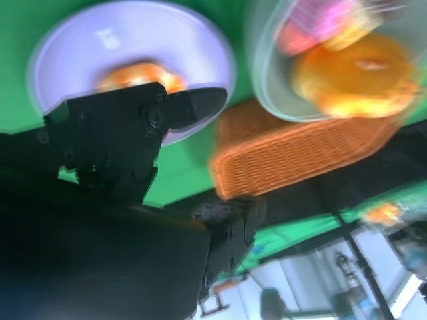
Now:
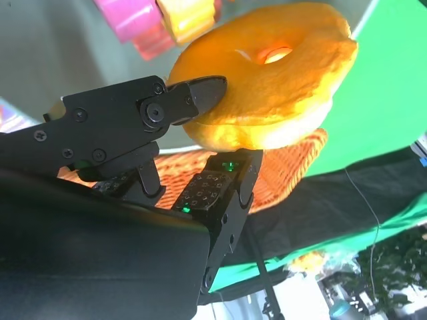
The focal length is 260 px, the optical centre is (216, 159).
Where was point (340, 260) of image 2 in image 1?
[421, 210]
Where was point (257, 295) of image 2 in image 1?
[328, 251]
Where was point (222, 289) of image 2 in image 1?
[300, 243]
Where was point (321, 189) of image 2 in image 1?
[392, 142]
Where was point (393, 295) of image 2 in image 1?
out of view
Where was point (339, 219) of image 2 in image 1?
[414, 170]
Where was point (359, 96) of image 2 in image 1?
out of view
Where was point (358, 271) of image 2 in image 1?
out of view
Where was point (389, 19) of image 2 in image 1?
out of view
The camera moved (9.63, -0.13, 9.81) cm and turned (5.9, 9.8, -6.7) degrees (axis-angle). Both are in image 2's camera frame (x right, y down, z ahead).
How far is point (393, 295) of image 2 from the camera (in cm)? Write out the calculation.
In image 1: out of view, so can't triangulate
Estimated depth ≈ 354.0 cm
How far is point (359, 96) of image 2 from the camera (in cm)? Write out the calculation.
In image 1: out of view, so can't triangulate
Estimated depth ≈ 37.5 cm
